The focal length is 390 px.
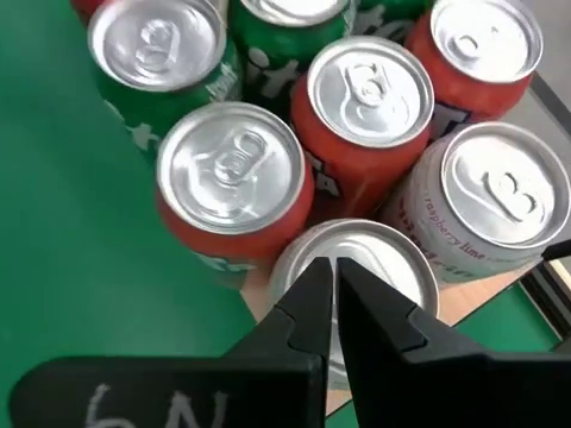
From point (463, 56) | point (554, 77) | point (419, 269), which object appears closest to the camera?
point (419, 269)

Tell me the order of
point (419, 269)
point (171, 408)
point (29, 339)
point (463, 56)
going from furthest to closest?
point (29, 339), point (463, 56), point (419, 269), point (171, 408)

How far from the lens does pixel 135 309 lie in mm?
290

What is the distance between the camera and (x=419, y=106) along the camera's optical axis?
160mm

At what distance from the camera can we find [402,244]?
0.143 m

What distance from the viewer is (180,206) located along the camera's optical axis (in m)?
0.143

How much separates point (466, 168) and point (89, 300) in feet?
0.883

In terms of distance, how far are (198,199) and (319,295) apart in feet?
0.255

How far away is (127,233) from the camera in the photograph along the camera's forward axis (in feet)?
1.000

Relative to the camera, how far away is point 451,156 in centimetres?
15.4

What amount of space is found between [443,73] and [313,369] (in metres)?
0.166

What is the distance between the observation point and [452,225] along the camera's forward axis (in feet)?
0.479

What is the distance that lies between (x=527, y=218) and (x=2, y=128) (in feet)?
1.239

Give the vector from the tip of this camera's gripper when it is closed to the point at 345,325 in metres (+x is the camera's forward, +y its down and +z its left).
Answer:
(-0.016, 0.009, 0.001)

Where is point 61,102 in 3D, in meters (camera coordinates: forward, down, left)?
(0.334, -0.094, 0.190)

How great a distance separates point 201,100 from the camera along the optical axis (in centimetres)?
16.6

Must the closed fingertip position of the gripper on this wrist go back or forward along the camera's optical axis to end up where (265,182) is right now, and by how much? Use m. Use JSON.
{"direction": "forward", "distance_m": 0.037}

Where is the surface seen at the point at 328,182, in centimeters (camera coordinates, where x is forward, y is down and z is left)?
(17.2, -1.4, -1.9)

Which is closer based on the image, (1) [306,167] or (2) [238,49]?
(1) [306,167]

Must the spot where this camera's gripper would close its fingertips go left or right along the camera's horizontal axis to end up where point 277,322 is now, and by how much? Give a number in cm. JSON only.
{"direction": "left", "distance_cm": 1.7}

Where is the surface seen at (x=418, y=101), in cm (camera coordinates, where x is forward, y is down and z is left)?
(16.0, -4.8, -5.6)

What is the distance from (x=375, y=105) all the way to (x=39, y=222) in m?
0.273

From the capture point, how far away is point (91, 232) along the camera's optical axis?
0.303 metres

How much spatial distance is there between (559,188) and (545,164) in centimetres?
1.1

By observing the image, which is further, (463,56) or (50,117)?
(50,117)

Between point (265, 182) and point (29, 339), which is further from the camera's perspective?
point (29, 339)

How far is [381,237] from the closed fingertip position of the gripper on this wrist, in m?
0.042
